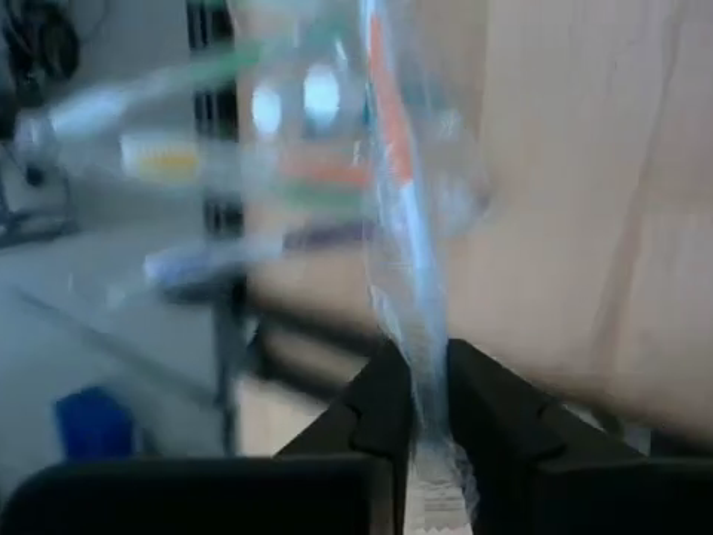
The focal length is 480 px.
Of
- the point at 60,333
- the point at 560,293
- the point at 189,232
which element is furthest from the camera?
the point at 60,333

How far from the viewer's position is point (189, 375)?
2168 mm

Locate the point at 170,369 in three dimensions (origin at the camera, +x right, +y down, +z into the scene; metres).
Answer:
(-0.857, 0.470, 2.254)

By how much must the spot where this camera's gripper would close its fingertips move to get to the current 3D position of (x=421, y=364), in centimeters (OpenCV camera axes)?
(-0.2, 0.1, -0.4)

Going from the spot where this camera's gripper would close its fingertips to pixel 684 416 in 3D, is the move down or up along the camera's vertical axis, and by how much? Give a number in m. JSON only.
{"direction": "down", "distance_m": 0.061}

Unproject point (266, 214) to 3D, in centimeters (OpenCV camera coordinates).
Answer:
(-7.4, -4.4, 40.4)

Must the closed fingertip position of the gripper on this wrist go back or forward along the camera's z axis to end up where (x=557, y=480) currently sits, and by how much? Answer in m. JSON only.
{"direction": "back", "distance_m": 0.057}

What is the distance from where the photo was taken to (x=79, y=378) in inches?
114.16

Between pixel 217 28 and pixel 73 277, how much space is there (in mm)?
2620

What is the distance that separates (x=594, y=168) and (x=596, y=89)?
0.129 ft

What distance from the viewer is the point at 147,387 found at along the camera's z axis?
95.49 inches

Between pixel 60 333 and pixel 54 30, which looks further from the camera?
pixel 60 333

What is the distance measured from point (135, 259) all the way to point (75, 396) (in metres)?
1.13

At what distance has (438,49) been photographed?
28.1 centimetres

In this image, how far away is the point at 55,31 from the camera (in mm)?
2037

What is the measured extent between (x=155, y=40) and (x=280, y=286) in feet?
5.36

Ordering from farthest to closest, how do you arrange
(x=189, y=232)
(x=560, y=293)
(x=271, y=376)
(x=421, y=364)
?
(x=189, y=232) > (x=271, y=376) > (x=560, y=293) > (x=421, y=364)

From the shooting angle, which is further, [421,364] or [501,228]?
[501,228]

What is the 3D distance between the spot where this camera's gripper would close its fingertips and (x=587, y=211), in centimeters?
18.9

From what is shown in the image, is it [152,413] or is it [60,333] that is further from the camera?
[60,333]

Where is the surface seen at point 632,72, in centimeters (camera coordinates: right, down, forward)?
(13.4, -9.5, 22.6)

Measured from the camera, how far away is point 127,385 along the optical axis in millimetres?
2564

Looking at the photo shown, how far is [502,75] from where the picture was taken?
263 millimetres

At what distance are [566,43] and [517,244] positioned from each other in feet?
0.36

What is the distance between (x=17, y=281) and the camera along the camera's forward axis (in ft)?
10.00

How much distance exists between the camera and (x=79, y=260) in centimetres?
249.7

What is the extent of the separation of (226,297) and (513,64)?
287 mm
